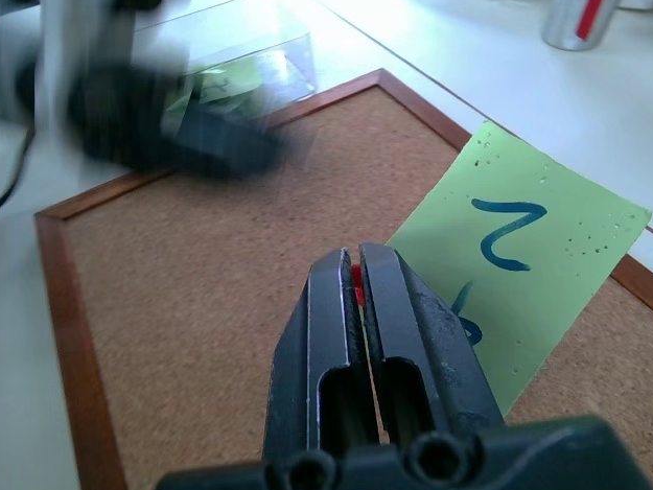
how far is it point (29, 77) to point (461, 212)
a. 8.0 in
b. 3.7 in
a

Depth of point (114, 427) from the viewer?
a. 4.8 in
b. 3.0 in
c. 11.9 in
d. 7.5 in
d

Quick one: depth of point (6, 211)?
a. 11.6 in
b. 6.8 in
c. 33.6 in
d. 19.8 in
a

